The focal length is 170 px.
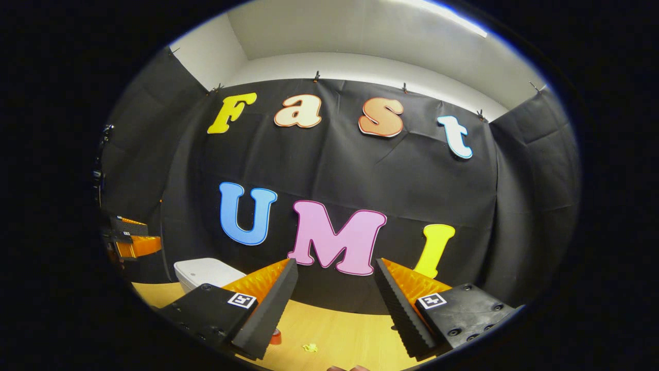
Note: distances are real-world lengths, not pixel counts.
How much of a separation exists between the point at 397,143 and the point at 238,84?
3.104 feet

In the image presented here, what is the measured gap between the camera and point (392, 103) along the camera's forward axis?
65.9cm

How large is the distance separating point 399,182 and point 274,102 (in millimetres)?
790

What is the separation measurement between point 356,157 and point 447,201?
45.4cm

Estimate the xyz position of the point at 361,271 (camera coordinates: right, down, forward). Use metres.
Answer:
(0.130, 0.399, 0.626)

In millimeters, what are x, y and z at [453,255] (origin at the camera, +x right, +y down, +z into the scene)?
(578, 354, 562)

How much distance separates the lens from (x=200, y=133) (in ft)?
1.968

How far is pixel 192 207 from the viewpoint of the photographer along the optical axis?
585 mm

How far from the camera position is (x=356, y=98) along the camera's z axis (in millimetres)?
699

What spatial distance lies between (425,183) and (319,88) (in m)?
0.749

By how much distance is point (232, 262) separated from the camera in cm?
66.6

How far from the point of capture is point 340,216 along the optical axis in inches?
25.97

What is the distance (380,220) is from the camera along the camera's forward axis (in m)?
0.632

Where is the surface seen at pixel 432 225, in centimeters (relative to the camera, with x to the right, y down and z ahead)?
(43.4, 17.6, 59.6)

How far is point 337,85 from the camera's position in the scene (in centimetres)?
71.4

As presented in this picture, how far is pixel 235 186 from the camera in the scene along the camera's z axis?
68.3 centimetres

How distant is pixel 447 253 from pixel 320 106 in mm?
996

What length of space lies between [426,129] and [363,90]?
15.06 inches
